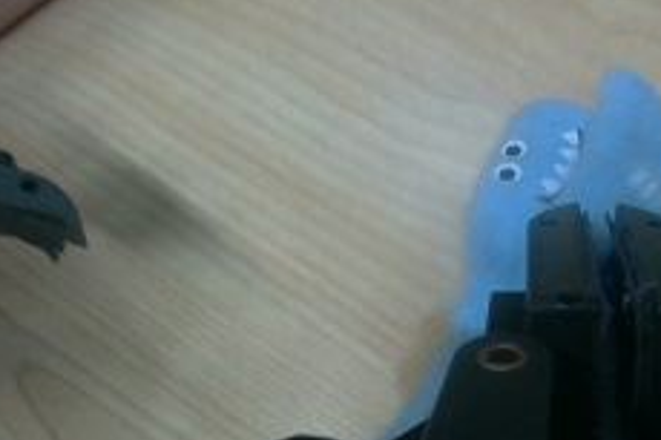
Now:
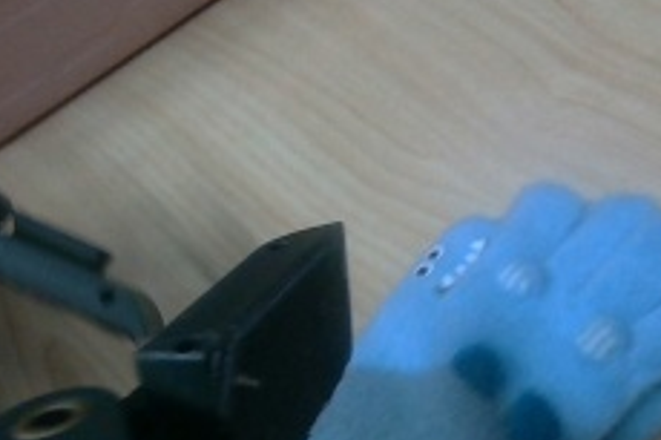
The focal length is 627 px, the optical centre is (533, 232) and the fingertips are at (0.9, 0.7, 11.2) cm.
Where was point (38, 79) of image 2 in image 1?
out of view
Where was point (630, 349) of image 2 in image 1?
out of view
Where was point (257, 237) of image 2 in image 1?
[272, 211]
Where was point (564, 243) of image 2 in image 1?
out of view
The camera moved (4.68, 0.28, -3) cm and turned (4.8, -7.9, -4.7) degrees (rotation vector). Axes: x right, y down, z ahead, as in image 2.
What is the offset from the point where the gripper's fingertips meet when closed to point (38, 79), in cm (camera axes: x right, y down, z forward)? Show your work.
Same point in image 1: out of view, so can't triangulate
Estimated depth ≈ 25.2 cm
Right of the camera ≈ -20.1 cm
Down from the camera ≈ -6.2 cm
From the fingertips = (right, down, depth) − fingertips = (-20.1, -6.2, 25.2) − (0.9, 0.7, 11.2) = (-21.0, -6.9, 14.0) cm
Is that point where the fingertips would close? no
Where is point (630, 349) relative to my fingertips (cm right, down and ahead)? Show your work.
Same point in image 1: out of view, so can't triangulate
Estimated depth ≈ 16.2 cm
Right of the camera = (x − centre x) × depth / focal length = (630 − 533) × 16.2 / 627 = 2.5 cm
Down from the camera = (y − centre y) × depth / focal length = (349 − 232) × 16.2 / 627 = 3.0 cm
From the fingertips = (right, down, depth) − fingertips = (2.5, 3.0, 16.2) − (0.9, 0.7, 11.2) = (1.6, 2.3, 5.0) cm
Is that point where the fingertips would close? no
